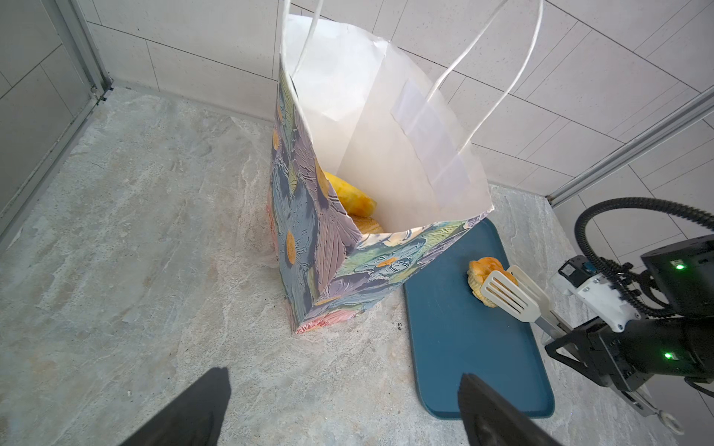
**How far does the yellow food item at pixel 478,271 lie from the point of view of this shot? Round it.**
Around 49 cm

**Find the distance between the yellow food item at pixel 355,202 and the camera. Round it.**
Around 34 cm

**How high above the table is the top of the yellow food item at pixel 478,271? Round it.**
Around 5 cm

